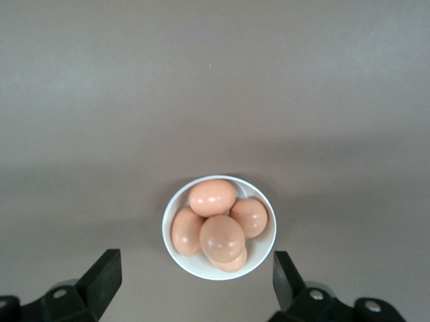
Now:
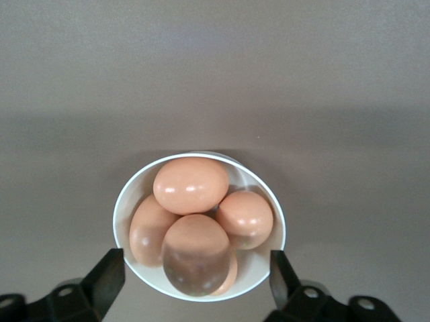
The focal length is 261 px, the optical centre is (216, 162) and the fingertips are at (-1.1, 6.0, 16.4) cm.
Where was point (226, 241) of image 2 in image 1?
[240, 229]
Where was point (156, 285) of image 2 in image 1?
[192, 271]
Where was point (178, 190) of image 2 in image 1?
[205, 201]
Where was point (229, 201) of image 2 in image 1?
[237, 206]
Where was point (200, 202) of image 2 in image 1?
[219, 208]
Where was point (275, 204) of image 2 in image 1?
[267, 205]
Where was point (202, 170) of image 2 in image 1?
[218, 187]
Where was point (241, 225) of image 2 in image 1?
[247, 219]
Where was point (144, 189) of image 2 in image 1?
[178, 205]
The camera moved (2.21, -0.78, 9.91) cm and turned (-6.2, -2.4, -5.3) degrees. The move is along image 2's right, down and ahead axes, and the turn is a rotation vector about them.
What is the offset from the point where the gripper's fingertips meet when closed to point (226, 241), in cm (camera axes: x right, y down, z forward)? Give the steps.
In image 1: (240, 229)
Lens distortion: small
With the camera's turn undone = (240, 229) rotated by (6.2, 2.4, 5.3) degrees = (246, 202)
Parallax in y = 202 − 241 = -39 px
Pixels from centre = 202 − 162 = 40 px
Depth = (focal length × move down − pixels from centre × move ahead) / parallax = (261 × (-0.78) − 40 × 9.91) / (-39) = (-203.58 − 396.4) / (-39) = -599.98 / (-39) = 15.4 cm
Right of the camera = (x − centre x) × depth / focal length = (226 − 216) × 15.4 / 261 = 0.6 cm
Down from the camera = (y − centre y) × depth / focal length = (241 − 162) × 15.4 / 261 = 4.7 cm
Offset = (right, down, depth) − fingertips = (0.6, 4.7, 15.4) − (-1.1, 6.0, 16.4) = (1.7, -1.3, -1.0) cm
Is that point where the fingertips would close? maybe
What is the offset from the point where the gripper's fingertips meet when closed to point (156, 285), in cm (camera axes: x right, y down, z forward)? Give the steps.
In image 1: (192, 271)
Lens distortion: small
With the camera's turn undone = (192, 271) rotated by (6.2, 2.4, 5.3) degrees = (195, 237)
Parallax in y = 237 − 285 = -48 px
Pixels from centre = 237 − 162 = 75 px
Depth = (focal length × move down − pixels from centre × move ahead) / parallax = (261 × (-0.78) − 75 × 9.91) / (-48) = (-203.58 − 743.25) / (-48) = -946.83 / (-48) = 19.7 cm
Right of the camera = (x − centre x) × depth / focal length = (156 − 216) × 19.7 / 261 = -4.5 cm
Down from the camera = (y − centre y) × depth / focal length = (285 − 162) × 19.7 / 261 = 9.3 cm
Offset = (right, down, depth) − fingertips = (-4.5, 9.3, 19.7) − (-1.1, 6.0, 16.4) = (-3.4, 3.3, 3.3) cm
Is that point where the fingertips would close? no
